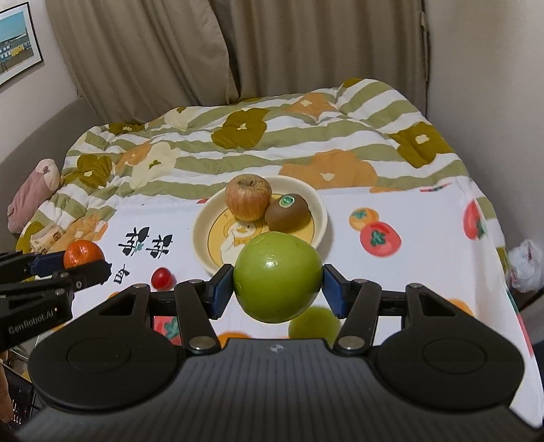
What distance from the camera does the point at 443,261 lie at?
280mm

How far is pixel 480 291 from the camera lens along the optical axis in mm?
221

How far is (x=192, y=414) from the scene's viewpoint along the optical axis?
33mm

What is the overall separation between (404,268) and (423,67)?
4.095ft

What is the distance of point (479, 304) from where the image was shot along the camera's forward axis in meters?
0.216

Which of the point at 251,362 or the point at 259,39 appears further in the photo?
the point at 259,39

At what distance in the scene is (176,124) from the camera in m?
1.254

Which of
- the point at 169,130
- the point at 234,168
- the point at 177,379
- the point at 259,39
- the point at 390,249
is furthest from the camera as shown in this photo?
the point at 169,130

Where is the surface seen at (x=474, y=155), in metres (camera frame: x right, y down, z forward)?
(0.825, -0.222, 0.795)

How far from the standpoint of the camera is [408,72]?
1085 mm

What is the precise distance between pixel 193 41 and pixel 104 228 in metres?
1.007

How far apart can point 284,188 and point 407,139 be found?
0.612 m

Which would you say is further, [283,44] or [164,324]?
[283,44]

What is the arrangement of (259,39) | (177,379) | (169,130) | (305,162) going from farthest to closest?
(169,130) > (259,39) > (305,162) > (177,379)

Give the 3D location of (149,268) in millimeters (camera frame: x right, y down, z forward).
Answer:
(-202, 95, 366)

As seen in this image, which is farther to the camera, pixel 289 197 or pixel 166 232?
pixel 166 232

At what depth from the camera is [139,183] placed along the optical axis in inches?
36.01

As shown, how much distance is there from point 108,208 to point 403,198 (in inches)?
39.10

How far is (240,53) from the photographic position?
3.550 ft

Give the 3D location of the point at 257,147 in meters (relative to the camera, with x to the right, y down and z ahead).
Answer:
(-0.063, -0.223, 0.899)

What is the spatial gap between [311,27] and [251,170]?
2.777ft

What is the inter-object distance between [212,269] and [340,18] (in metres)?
1.276

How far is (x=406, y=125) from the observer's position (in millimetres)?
817
